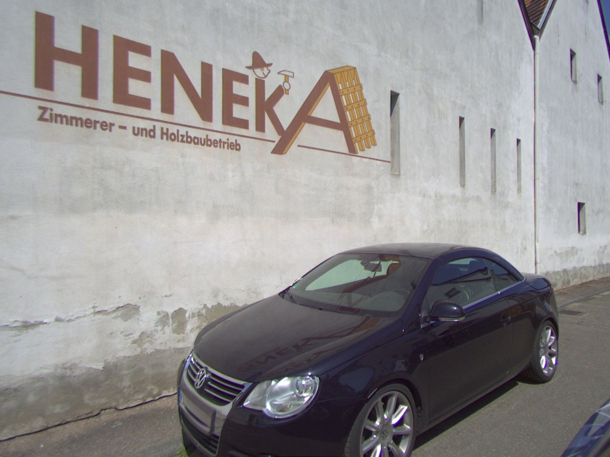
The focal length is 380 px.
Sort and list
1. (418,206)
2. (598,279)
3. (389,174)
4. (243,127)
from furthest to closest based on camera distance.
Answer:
(598,279) → (418,206) → (389,174) → (243,127)

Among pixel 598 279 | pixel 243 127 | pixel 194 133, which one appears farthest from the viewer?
pixel 598 279

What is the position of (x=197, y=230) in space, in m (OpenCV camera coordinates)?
(-1.06, 0.02, 3.75)

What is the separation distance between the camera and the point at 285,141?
4.43 meters

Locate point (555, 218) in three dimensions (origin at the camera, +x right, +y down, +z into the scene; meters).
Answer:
(6.42, -0.25, 9.70)

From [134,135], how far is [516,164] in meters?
7.94

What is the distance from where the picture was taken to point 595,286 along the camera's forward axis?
1029 cm

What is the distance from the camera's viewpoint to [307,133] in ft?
15.3

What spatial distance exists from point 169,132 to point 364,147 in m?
2.73

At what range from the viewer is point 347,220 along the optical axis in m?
5.04

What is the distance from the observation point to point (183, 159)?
3.69 m

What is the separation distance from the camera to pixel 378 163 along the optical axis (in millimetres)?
5482

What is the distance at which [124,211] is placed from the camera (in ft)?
10.9

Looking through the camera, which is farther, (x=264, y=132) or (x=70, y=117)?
(x=264, y=132)

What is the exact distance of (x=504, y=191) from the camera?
793 cm

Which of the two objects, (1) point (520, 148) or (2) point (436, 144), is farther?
(1) point (520, 148)

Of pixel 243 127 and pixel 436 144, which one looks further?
pixel 436 144

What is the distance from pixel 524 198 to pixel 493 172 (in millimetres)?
1314

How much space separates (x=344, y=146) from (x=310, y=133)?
0.57m

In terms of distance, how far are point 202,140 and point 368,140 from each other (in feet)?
7.98

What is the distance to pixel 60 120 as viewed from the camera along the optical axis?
303 cm

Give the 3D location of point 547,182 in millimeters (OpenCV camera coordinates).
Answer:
(6044, -1098, 9437)

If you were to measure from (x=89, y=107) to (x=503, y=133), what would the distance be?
7720 mm
